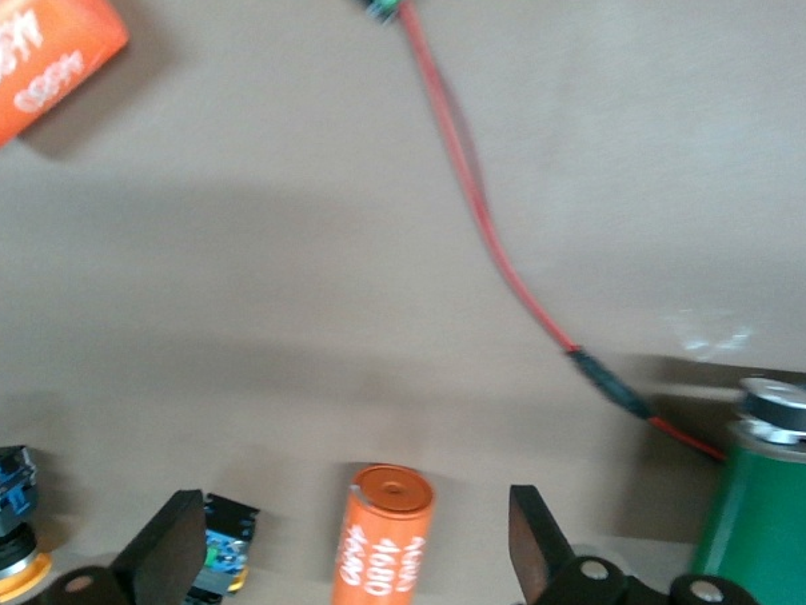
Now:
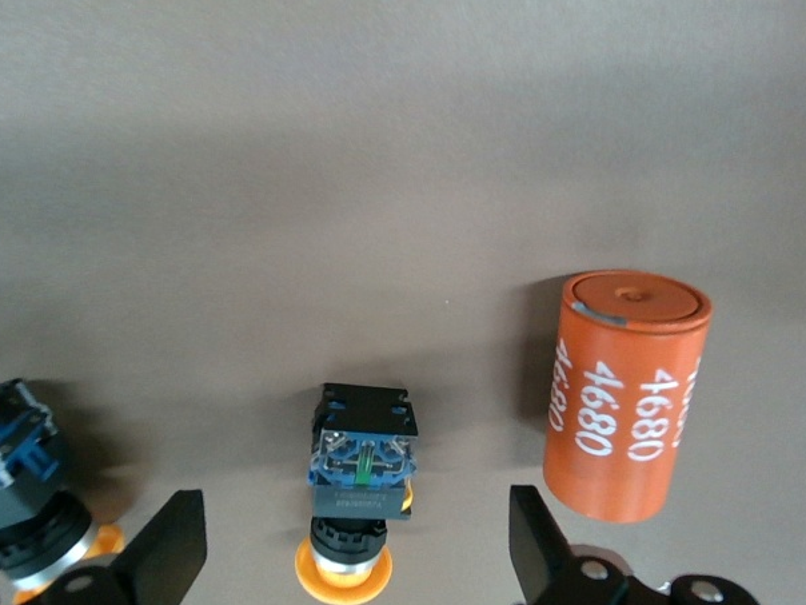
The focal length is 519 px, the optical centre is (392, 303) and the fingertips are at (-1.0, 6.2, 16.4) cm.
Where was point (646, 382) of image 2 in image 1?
[376, 544]
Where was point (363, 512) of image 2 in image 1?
[204, 585]
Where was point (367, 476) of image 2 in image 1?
[211, 560]
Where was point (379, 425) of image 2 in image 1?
[225, 529]
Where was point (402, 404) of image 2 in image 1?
[250, 519]
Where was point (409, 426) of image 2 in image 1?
[245, 535]
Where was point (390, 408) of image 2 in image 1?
[240, 519]
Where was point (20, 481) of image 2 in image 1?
[4, 511]
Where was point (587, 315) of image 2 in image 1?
[355, 495]
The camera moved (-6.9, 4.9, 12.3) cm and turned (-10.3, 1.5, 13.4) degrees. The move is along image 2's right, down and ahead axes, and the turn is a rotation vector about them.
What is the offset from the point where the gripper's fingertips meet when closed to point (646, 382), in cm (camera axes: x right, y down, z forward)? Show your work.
Match in image 1: (376, 544)
Lens distortion: small
Without the rotation = (376, 544) rotated by (10.3, -1.5, -13.4) degrees = (406, 438)
Shift in x = 406 − 646 = -240 px
Pixels from centre = 406 − 392 = 14 px
Depth = (focal length × move right − pixels from centre × move ahead) / shift = (519 × (-6.9) − 14 × 12.3) / (-240) = (-3581.1 − 172.2) / (-240) = -3753.3 / (-240) = 15.6 cm
Right of the camera = (x − centre x) × depth / focal length = (646 − 392) × 15.6 / 519 = 7.6 cm
Down from the camera = (y − centre y) × depth / focal length = (382 − 303) × 15.6 / 519 = 2.4 cm
From the fingertips = (right, down, depth) − fingertips = (7.6, 2.4, 15.6) − (-1.0, 6.2, 16.4) = (8.6, -3.8, -0.8) cm
Between the fingers? no
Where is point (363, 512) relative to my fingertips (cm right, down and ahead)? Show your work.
Match in image 1: (204, 585)
Lens distortion: small
Without the rotation = (204, 585) rotated by (10.3, -1.5, -13.4) degrees = (260, 510)
Shift in x = 260 − 363 = -103 px
Pixels from centre = 260 − 392 = -132 px
Depth = (focal length × move right − pixels from centre × move ahead) / shift = (519 × (-6.9) − (-132) × 12.3) / (-103) = (-3581.1 − (-1623.6)) / (-103) = -1957.5 / (-103) = 19.0 cm
Right of the camera = (x − centre x) × depth / focal length = (363 − 392) × 19.0 / 519 = -1.1 cm
Down from the camera = (y − centre y) × depth / focal length = (512 − 303) × 19.0 / 519 = 7.7 cm
From the fingertips = (right, down, depth) − fingertips = (-1.1, 7.7, 19.0) − (-1.0, 6.2, 16.4) = (-0.1, 1.5, 2.6) cm
Between the fingers? no
